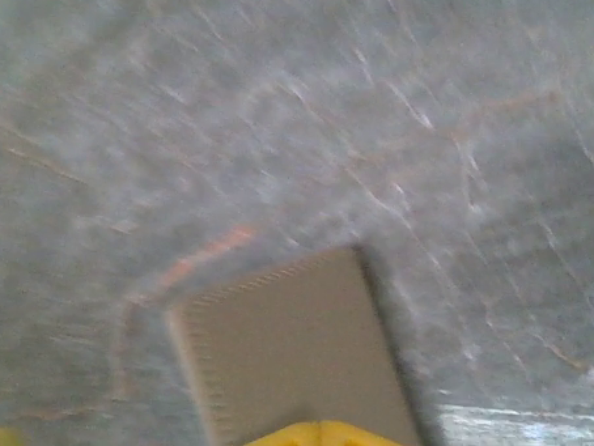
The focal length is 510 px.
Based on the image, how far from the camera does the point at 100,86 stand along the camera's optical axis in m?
0.22

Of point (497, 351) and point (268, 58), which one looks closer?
point (497, 351)

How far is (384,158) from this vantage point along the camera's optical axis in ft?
0.55

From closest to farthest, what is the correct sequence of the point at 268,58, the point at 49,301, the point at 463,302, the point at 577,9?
the point at 577,9
the point at 463,302
the point at 268,58
the point at 49,301

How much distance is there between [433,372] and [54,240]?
182 mm

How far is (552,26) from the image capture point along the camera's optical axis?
0.465 feet

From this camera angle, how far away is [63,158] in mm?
236

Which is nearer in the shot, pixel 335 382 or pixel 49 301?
pixel 335 382

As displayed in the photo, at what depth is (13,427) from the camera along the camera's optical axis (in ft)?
0.90

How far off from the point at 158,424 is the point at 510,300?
160 millimetres

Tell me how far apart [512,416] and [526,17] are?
0.12m

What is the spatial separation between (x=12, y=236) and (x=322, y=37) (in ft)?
0.60

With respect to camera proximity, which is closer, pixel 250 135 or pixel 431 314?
pixel 431 314

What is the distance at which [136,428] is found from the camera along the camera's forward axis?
0.23 meters

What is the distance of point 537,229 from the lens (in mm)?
147

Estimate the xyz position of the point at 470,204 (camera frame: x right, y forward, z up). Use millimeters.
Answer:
(53, 156, 6)

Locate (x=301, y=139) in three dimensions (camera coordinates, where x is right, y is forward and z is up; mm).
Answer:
(2, 181, 29)

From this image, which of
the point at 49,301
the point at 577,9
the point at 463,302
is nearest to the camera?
the point at 577,9

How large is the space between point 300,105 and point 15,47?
0.15 metres

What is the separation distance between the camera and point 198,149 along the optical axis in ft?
0.66

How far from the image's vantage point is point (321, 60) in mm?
175

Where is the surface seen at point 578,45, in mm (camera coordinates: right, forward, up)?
(78, 139, 49)

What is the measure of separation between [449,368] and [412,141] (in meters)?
0.07
